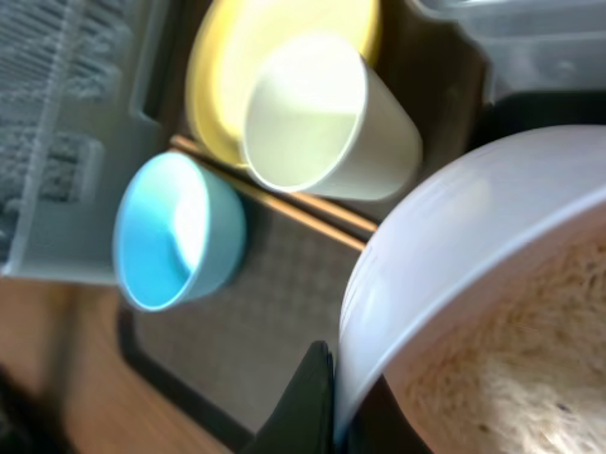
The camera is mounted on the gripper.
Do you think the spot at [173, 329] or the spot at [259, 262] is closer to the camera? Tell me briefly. Should be the spot at [259, 262].
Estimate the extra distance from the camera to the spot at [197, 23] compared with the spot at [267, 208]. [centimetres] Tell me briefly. 9.7 centimeters, approximately.
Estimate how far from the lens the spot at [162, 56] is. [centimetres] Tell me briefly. 41.2 centimeters, roughly.
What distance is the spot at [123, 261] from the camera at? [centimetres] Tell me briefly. 34.8 centimeters, roughly.
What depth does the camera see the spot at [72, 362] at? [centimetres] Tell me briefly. 47.2 centimeters.
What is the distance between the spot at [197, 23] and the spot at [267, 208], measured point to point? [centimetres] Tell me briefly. Around 22.4 centimeters, point to point.
